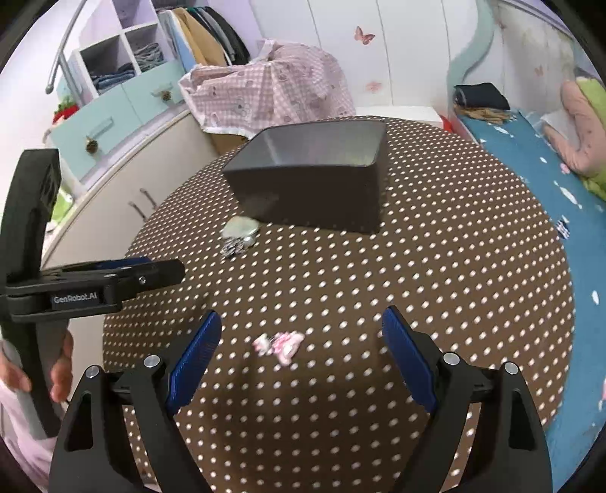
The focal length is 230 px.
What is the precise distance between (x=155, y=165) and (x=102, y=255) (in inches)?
15.95

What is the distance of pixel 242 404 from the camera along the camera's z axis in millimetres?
132

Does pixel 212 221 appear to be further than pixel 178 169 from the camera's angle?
No

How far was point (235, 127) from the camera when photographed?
876 millimetres

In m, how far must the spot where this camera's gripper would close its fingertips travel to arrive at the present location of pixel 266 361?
0.05

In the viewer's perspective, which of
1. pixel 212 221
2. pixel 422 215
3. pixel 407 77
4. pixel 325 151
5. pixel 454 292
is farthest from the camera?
pixel 407 77

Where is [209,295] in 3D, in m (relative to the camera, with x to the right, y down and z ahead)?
(-0.082, 0.040, 0.201)

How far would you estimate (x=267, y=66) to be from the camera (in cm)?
64.8

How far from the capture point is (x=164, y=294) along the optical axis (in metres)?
0.22

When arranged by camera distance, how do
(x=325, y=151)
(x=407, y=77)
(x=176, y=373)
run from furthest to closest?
(x=407, y=77)
(x=325, y=151)
(x=176, y=373)

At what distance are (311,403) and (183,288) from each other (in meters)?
0.17

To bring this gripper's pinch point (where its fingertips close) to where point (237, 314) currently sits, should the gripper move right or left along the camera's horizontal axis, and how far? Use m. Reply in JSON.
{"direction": "left", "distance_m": 0.051}

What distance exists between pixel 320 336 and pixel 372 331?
0.04m

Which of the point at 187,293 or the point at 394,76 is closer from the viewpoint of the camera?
the point at 187,293

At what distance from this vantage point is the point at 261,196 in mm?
212

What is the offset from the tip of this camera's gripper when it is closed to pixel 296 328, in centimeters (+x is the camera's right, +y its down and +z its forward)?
(-0.3, 1.8, 3.1)

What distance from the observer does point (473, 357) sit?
0.11m

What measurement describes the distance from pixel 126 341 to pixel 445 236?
0.33 meters

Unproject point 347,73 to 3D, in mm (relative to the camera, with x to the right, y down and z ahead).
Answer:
(308, -1124, 1134)

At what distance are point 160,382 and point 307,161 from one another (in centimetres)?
16.3

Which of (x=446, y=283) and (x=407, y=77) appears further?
(x=407, y=77)

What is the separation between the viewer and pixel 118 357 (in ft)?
0.59

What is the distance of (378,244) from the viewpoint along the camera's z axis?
188mm

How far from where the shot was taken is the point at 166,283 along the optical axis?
148mm

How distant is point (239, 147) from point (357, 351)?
1.379 ft

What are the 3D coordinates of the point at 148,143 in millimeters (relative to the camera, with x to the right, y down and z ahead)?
(-594, -431, 715)

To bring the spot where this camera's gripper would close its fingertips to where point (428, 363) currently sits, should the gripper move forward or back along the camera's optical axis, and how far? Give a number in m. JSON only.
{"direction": "back", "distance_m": 0.063}
